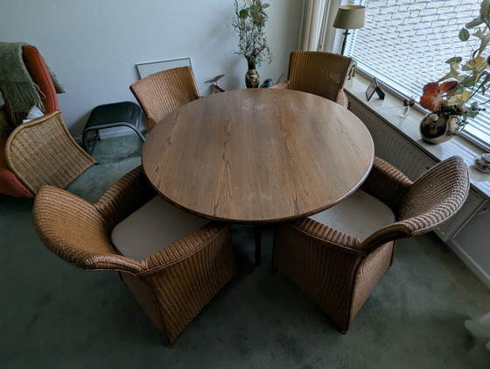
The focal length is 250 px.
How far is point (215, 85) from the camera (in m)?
2.687
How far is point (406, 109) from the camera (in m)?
1.818
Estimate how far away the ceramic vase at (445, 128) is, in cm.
147.3
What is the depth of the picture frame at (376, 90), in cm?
201.2
